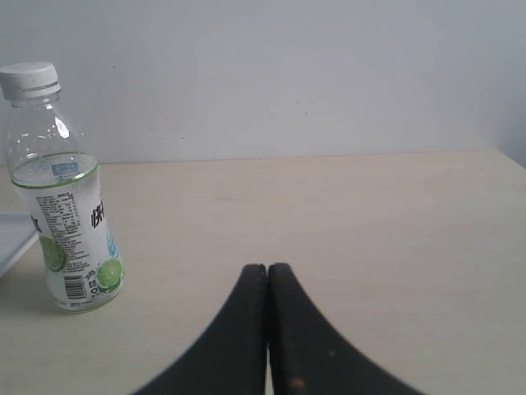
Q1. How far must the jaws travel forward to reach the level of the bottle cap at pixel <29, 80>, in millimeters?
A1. 200 mm ahead.

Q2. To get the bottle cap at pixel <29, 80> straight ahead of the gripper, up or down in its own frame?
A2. Shift up.

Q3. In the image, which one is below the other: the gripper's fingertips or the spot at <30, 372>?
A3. In the image, the spot at <30, 372> is below the gripper's fingertips.

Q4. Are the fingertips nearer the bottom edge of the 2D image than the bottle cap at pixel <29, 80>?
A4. Yes.

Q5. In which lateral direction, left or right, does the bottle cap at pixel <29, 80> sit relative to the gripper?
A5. My answer: left.

